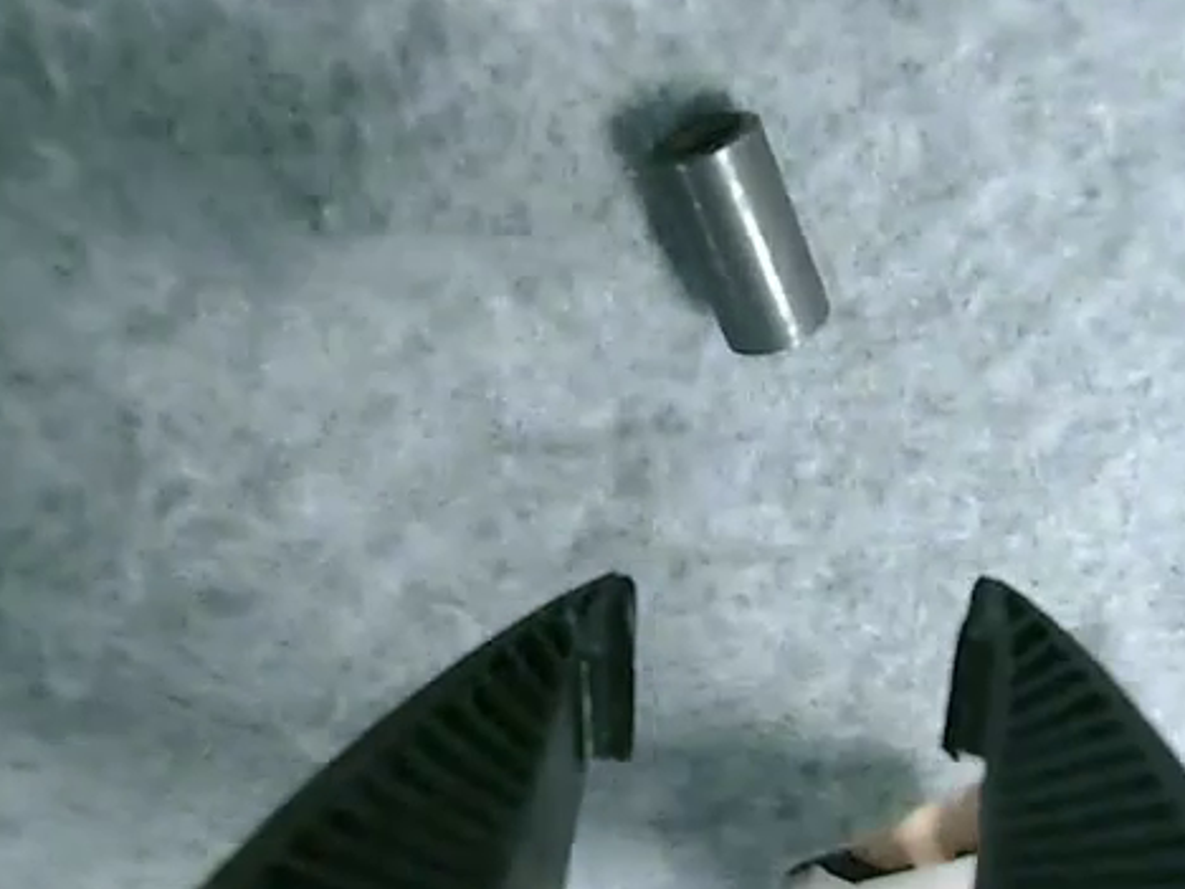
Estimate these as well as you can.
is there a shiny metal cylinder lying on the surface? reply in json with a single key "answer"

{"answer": "yes"}

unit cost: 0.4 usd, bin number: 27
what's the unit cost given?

the unit cost is 0.4 usd.

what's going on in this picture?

a shiny hollow metal cylinder lies on a mottled grey surface, with two dark ribbed gripper fingers reaching in from the bottom and something tan and black partly visible near the right one.

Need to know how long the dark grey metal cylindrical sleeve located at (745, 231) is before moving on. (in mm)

37 millimeters

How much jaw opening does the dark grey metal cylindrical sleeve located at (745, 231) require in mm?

15 millimeters

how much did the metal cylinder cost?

i can't tell what it cost from the photo.

